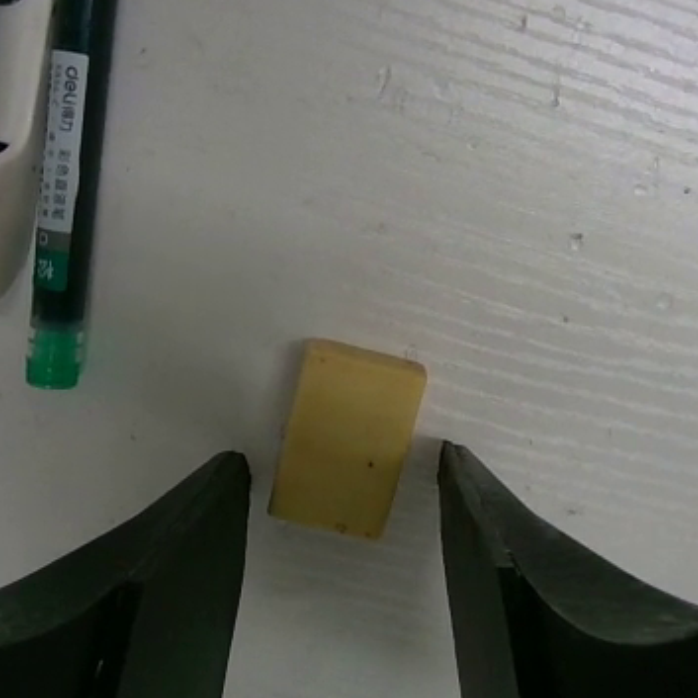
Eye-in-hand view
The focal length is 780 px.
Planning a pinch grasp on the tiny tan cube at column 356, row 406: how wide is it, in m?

Probably around 0.022 m.

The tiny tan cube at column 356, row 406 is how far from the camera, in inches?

About 5.5 in.

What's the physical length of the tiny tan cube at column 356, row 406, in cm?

I'd say 3.3 cm.

